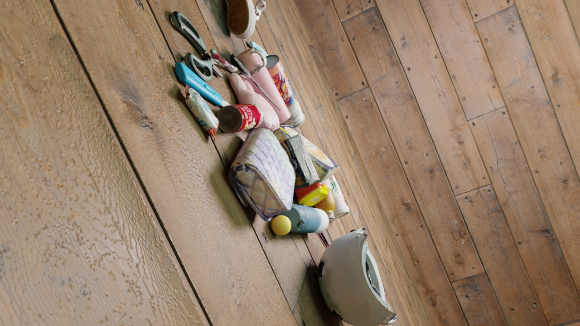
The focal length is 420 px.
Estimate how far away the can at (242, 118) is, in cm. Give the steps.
Opposite edges: (218, 120), (262, 113)
Physical span ≈ 9.1 cm
Span in the image = √((262 - 218)² + (120 - 113)²) = 45 px
Distance = focal length · physical span / span in the image = 420 · 9.1 / 45 = 84.9 cm
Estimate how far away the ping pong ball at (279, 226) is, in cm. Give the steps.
Opposite edges: (270, 225), (291, 225)
Physical span ≈ 4.2 cm
Span in the image = 291 - 270 = 21 px
Distance = focal length · physical span / span in the image = 420 · 4.2 / 21 = 84.0 cm
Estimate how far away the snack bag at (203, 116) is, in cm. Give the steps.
Opposite edges: (185, 87), (216, 132)
Physical span ≈ 9.4 cm
Span in the image = √((216 - 185)² + (132 - 87)²) = 55 px
Distance = focal length · physical span / span in the image = 420 · 9.4 / 55 = 71.8 cm
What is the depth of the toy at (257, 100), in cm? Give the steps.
Opposite edges: (231, 73), (275, 130)
Physical span ≈ 16.7 cm
Span in the image = √((275 - 231)² + (130 - 73)²) = 72 px
Distance = focal length · physical span / span in the image = 420 · 16.7 / 72 = 97.4 cm
